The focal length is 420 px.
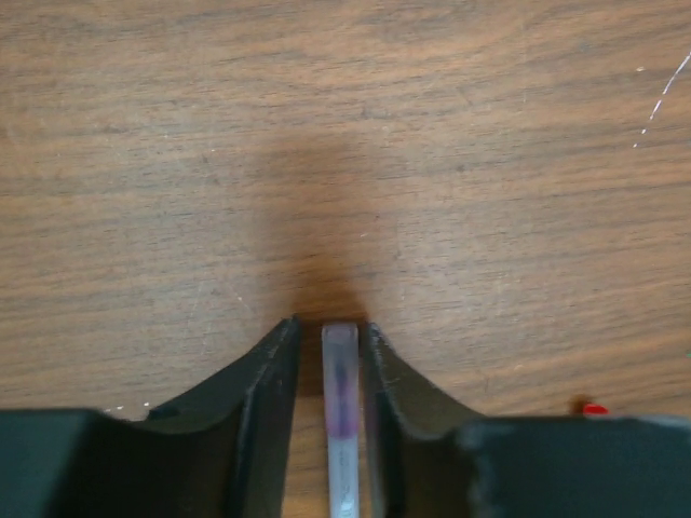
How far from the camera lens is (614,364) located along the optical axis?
0.16m

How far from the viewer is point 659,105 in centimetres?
14.3

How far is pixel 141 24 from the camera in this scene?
0.421ft

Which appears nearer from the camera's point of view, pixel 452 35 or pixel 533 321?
pixel 452 35

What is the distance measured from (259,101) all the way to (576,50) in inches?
4.16

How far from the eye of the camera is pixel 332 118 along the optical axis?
0.452 ft

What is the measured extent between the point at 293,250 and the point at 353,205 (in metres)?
0.03

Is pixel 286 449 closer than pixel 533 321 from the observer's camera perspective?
Yes

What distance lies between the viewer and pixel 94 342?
0.489 ft

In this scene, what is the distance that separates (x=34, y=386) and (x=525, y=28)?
211 mm

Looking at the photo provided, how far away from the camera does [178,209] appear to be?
141 mm

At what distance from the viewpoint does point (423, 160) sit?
14.3 centimetres

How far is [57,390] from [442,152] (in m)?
0.16

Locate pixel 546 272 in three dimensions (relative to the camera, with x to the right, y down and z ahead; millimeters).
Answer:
(71, 4, 154)

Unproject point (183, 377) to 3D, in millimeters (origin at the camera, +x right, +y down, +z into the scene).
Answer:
(-62, 42, 154)

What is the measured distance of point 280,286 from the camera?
0.488 feet

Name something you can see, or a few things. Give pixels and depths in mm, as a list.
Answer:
- purple pen [340,426]: 149 mm
